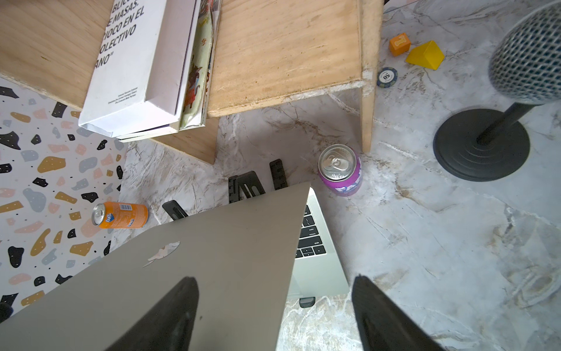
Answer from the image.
> What's the grasp width for the orange can at pixel (120, 215)?
66 millimeters
> From the camera, how far is the microphone stand at pixel (481, 145)?
302 millimeters
> How much is the distance from the purple can at pixel (339, 170) to the microphone stand at pixel (481, 145)?
226 millimeters
